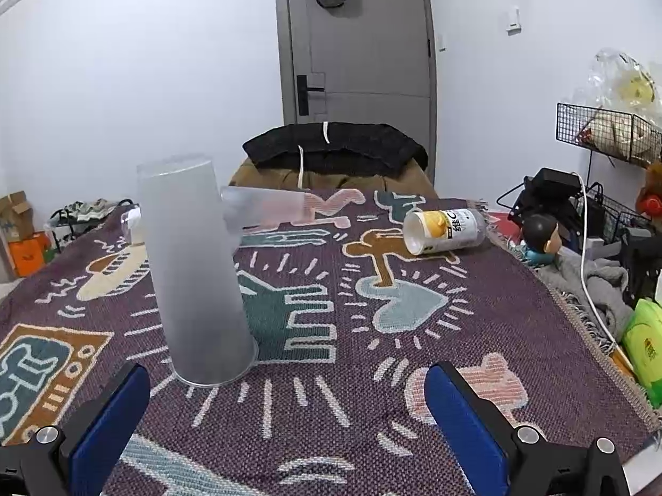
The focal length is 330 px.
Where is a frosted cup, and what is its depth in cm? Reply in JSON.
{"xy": [211, 342], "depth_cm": 25.9}
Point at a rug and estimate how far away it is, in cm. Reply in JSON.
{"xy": [327, 445], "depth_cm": 21.1}
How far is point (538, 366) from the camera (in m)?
0.238
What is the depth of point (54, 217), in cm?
181.4
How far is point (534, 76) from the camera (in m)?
0.691
